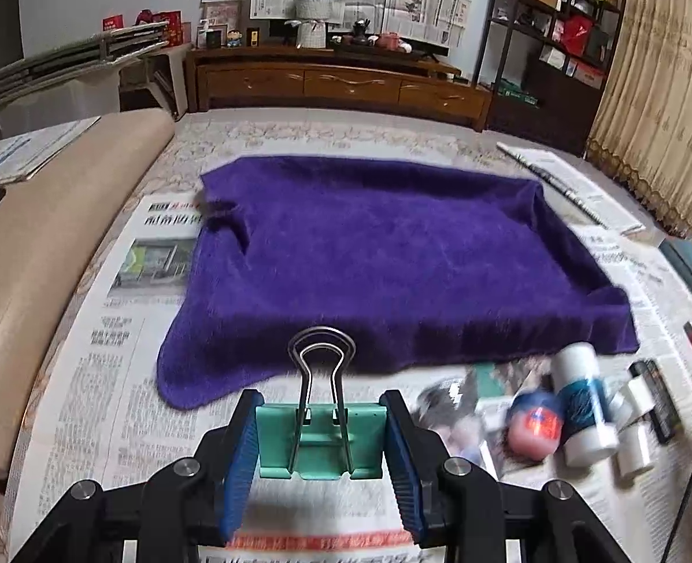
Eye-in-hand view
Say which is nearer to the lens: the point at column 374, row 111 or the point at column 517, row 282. the point at column 517, row 282
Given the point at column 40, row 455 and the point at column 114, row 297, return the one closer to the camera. the point at column 40, row 455
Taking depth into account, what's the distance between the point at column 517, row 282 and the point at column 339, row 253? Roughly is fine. 15 centimeters
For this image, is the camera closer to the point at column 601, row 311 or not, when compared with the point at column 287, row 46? yep
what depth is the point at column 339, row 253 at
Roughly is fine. 27 centimeters
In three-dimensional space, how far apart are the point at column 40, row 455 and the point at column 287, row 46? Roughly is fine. 207 centimeters
